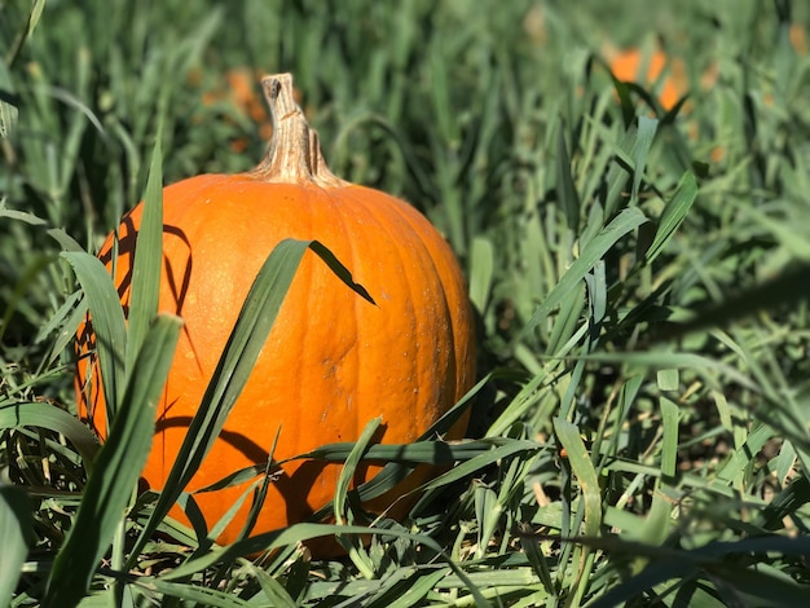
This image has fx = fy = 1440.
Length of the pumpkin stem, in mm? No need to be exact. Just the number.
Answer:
62
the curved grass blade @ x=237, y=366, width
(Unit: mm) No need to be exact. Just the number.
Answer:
15
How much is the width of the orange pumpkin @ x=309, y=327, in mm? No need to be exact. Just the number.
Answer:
199
